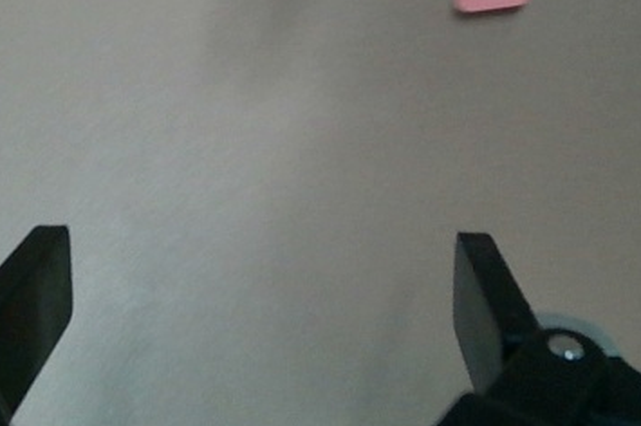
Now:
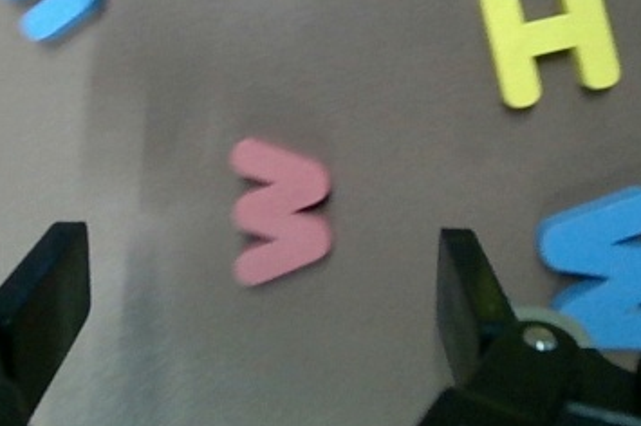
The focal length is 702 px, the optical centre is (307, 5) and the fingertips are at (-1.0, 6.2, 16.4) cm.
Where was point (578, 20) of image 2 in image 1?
out of view
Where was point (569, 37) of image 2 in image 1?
out of view
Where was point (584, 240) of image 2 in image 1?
out of view
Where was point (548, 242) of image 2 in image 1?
out of view
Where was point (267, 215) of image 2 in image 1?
out of view
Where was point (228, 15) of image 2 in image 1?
out of view
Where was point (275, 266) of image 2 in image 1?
[486, 2]
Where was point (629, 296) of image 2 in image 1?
out of view
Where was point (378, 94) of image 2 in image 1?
out of view
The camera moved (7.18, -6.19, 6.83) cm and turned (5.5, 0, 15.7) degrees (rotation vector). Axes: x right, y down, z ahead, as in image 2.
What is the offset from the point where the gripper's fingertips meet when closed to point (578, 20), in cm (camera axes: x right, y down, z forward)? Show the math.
Match in image 1: out of view, so can't triangulate
Depth ≈ 17.5 cm
Right of the camera = (x − centre x) × depth ÷ focal length = (578 − 307) × 17.5 ÷ 702 = 6.8 cm
Down from the camera = (y − centre y) × depth ÷ focal length = (20 − 5) × 17.5 ÷ 702 = 0.4 cm
From the fingertips = (right, down, depth) − fingertips = (6.8, 0.4, 17.5) − (-1.0, 6.2, 16.4) = (7.8, -5.8, 1.1) cm
Between the fingers? no
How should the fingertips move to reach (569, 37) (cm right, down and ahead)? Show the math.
Match in image 1: out of view, so can't triangulate
Depth ≈ 17.5 cm
Right of the camera = (x − centre x) × depth ÷ focal length = (569 − 307) × 17.5 ÷ 702 = 6.5 cm
Down from the camera = (y − centre y) × depth ÷ focal length = (37 − 5) × 17.5 ÷ 702 = 0.8 cm
From the fingertips = (right, down, depth) − fingertips = (6.5, 0.8, 17.5) − (-1.0, 6.2, 16.4) = (7.5, -5.4, 1.1) cm
Between the fingers? no
